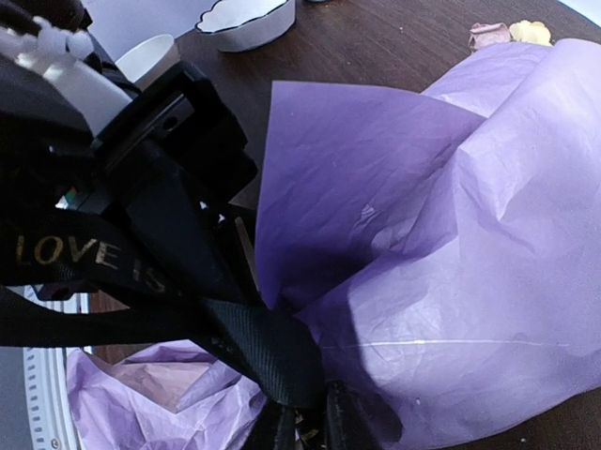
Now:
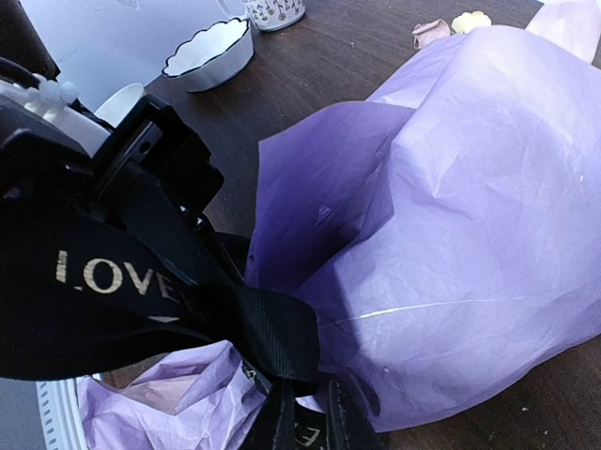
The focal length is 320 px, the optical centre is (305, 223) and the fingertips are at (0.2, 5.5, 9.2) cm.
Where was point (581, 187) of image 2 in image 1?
out of view
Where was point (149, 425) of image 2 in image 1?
[140, 406]
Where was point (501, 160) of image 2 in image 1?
[573, 194]
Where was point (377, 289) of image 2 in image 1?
[426, 315]
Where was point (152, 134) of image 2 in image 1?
[181, 109]
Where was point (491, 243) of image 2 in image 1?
[550, 283]
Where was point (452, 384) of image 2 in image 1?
[476, 420]
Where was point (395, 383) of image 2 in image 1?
[424, 415]
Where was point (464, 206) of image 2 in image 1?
[529, 237]
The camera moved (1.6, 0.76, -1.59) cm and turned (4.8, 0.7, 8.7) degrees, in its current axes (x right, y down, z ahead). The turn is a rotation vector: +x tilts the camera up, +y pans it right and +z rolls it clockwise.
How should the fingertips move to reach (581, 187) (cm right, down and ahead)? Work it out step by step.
Same point in image 1: out of view, so can't triangulate
Depth ≈ 8.5 cm
Right of the camera ≈ 10.1 cm
Down from the camera ≈ -1.3 cm
Offset = (right, down, depth) − fingertips = (10.1, -1.3, 8.5) − (0.2, 5.5, 9.2) = (9.9, -6.8, -0.7) cm
Between the fingers? no
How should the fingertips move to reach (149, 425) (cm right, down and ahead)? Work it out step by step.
Same point in image 1: (140, 406)
Lens distortion: significant, but it mostly cancels in the depth
Without the rotation = (140, 406) rotated by (-4.8, -0.7, -8.7) degrees = (159, 470)
Parallax in y = 470 − 425 = 45 px
Pixels from centre = 470 − 223 = 247 px
Depth = (focal length × move down − pixels from centre × move ahead) ÷ parallax = (320 × 0.76 − 247 × (-1.59)) ÷ 45 = (243.2 − (-392.73)) ÷ 45 = 635.93 ÷ 45 = 14.1 cm
Right of the camera ≈ -8.9 cm
Down from the camera ≈ 11.5 cm
Offset = (right, down, depth) − fingertips = (-8.9, 11.5, 14.1) − (0.2, 5.5, 9.2) = (-9.1, 6.0, 4.9) cm
Between the fingers? no
